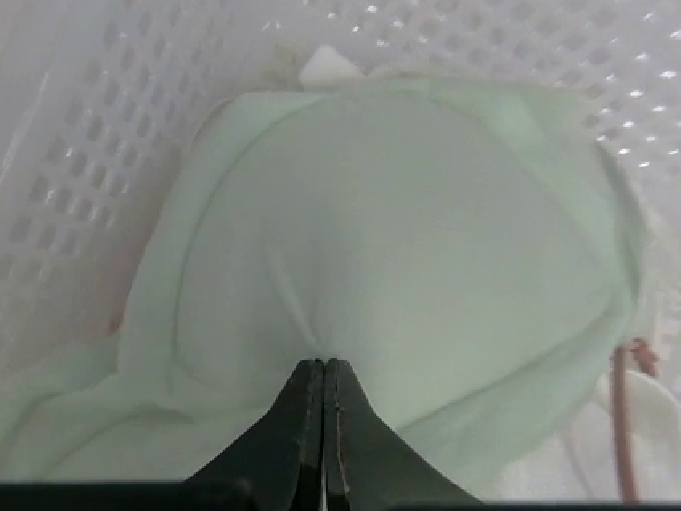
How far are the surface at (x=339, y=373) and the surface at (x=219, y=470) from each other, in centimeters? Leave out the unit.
5.2
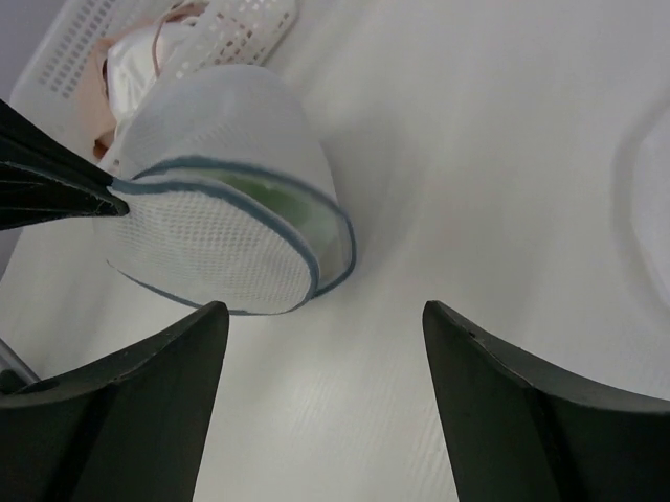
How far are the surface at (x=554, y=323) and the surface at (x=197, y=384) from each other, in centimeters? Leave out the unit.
23.7
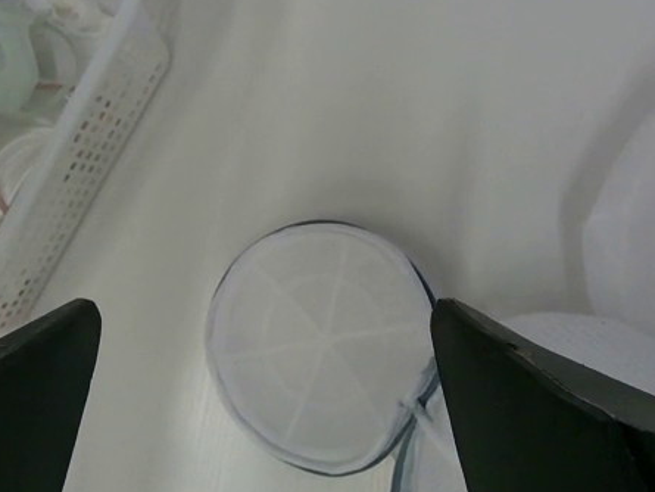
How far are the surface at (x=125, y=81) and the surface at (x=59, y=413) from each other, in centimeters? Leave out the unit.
33.6
